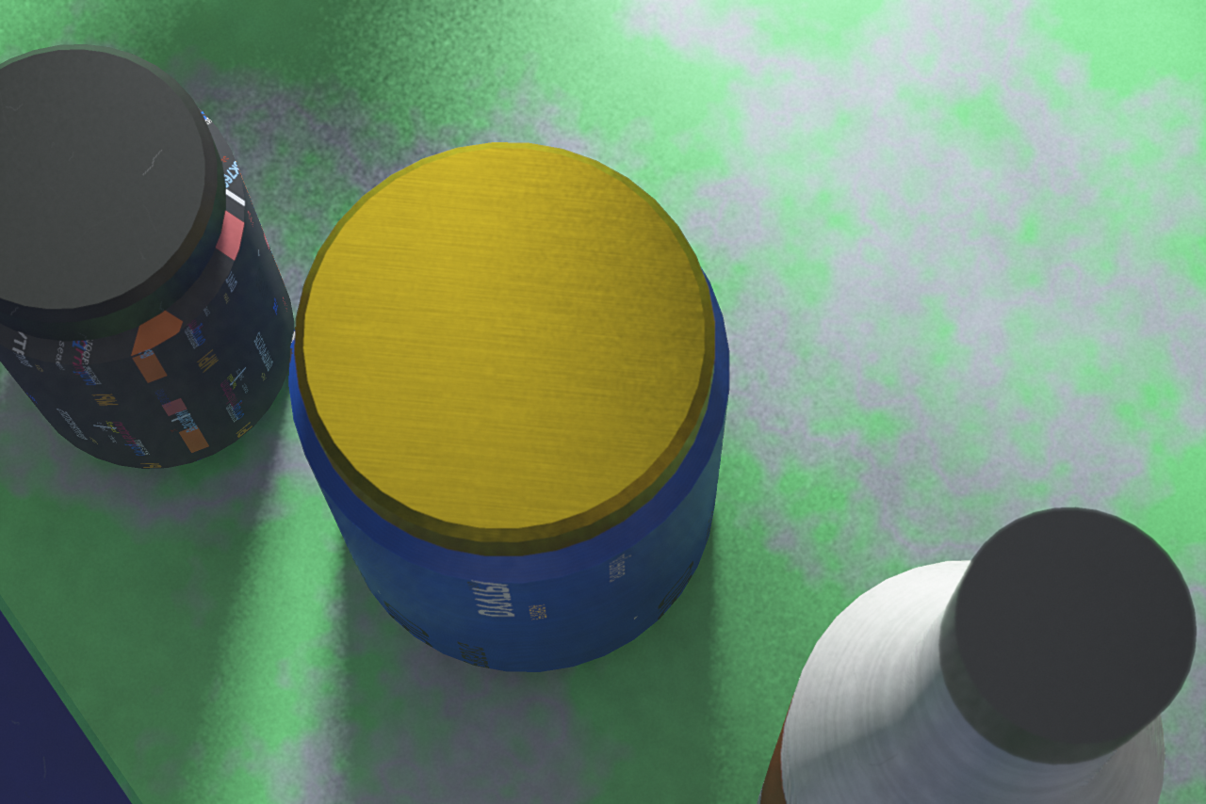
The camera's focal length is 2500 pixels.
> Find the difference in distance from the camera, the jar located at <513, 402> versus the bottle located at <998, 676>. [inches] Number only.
5.3
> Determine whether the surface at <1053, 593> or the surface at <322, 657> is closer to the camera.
surface at <1053, 593>
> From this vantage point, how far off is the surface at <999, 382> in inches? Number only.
22.1
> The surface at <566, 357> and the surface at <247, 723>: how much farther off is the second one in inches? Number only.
3.8
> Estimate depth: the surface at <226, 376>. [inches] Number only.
20.4
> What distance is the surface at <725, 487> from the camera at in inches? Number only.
21.9
